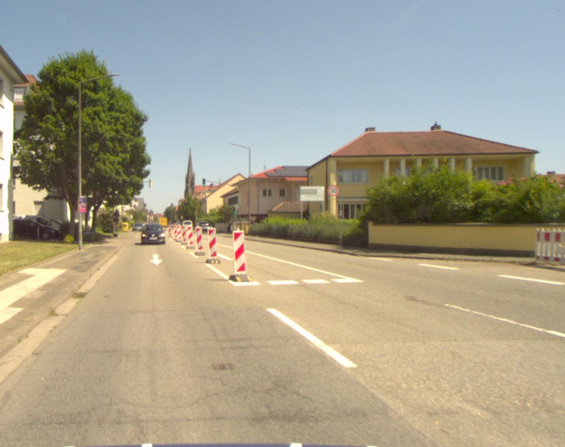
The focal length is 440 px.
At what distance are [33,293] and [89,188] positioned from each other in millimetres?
20396

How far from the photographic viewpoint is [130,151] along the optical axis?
26.7 m

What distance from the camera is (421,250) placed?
20.5 m

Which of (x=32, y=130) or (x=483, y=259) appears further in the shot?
(x=32, y=130)

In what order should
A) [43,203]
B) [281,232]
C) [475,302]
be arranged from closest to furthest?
[475,302], [281,232], [43,203]

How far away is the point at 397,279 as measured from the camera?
1257 cm

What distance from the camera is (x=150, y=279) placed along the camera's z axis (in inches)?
463

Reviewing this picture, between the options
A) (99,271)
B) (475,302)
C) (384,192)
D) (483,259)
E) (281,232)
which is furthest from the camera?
(281,232)

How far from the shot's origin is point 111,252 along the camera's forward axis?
20.9 meters

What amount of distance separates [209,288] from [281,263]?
5777 mm

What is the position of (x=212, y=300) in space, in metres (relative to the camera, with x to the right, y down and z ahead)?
(-1.49, 1.57, 8.93)

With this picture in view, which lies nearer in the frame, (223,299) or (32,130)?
(223,299)

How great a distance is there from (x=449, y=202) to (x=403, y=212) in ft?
8.24

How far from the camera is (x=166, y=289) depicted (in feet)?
33.2

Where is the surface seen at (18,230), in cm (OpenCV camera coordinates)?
(-1912, 50, 2823)

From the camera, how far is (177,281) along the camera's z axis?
11.5 m

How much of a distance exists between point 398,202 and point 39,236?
2258cm

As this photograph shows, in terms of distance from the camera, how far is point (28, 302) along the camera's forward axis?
7725 millimetres

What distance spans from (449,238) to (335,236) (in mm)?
8865

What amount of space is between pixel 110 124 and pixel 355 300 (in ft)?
71.3

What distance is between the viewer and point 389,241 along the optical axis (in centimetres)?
2196

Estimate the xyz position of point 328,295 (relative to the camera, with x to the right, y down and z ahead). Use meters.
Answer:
(0.78, 1.50, 9.94)

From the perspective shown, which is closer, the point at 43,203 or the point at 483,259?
the point at 483,259
